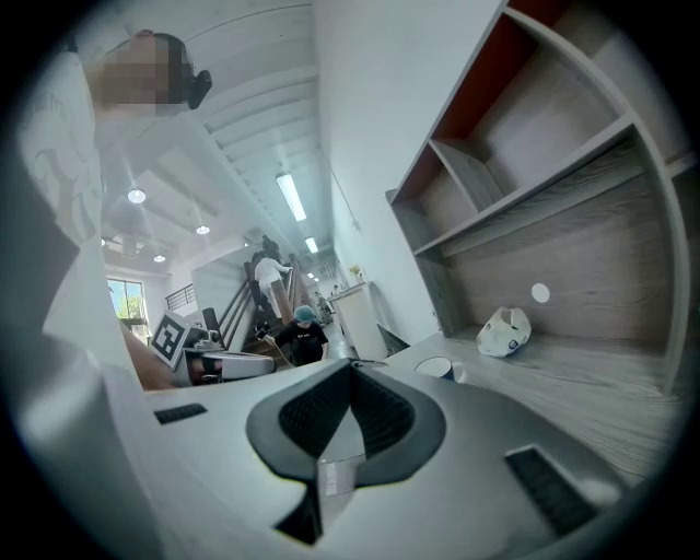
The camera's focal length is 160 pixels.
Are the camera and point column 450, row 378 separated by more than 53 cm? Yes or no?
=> No.
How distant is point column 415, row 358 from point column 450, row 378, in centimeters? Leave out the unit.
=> 28.1
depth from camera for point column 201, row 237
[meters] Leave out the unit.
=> 2.540
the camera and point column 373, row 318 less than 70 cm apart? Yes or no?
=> No.
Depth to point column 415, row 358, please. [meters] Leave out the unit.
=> 0.519
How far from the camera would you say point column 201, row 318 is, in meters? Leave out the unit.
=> 2.333
